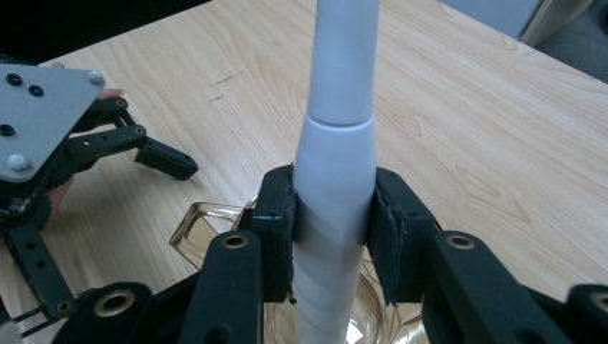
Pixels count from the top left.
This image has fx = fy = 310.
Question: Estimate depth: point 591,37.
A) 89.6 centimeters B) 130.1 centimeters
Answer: B

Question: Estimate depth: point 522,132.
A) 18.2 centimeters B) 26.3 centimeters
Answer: B

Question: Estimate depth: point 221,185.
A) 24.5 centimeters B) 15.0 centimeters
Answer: A

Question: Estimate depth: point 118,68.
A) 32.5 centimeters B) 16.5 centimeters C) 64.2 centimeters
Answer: A

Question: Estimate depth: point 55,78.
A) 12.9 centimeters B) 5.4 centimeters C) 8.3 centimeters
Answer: A

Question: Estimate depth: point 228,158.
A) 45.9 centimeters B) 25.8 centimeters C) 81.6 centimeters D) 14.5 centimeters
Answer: B

